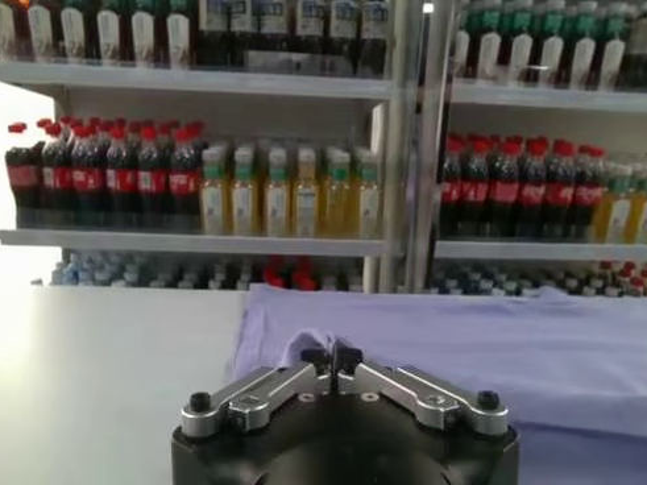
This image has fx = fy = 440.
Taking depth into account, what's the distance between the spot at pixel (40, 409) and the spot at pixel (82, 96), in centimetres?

121.4

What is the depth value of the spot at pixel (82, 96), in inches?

48.6

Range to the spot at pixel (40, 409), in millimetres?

273

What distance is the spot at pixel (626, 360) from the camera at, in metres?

0.387

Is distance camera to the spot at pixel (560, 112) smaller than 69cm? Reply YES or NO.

NO

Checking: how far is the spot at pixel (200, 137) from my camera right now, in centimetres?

109.1

